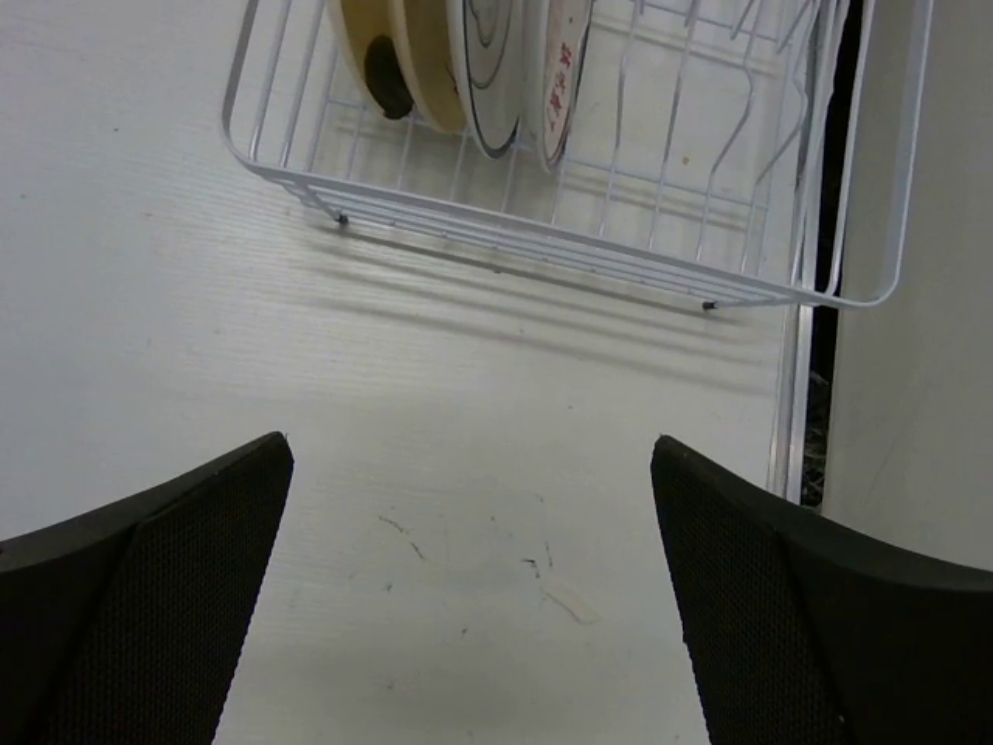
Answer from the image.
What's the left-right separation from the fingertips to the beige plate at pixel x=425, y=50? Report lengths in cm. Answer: My estimate is 2.7 centimeters left.
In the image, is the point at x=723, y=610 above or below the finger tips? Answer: The point at x=723, y=610 appears below the finger tips in the image.
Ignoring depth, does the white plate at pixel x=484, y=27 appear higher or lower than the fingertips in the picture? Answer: The white plate at pixel x=484, y=27 is higher in the picture.
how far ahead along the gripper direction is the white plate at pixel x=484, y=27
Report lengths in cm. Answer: 19.0 centimeters forward.
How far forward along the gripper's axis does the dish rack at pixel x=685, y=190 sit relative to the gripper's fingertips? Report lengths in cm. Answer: Approximately 26.3 centimeters.
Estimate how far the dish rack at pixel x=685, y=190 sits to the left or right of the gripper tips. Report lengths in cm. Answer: Best guess: 12.6 centimeters right.
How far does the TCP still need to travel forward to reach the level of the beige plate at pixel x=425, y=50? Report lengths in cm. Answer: Estimated 20.5 centimeters.
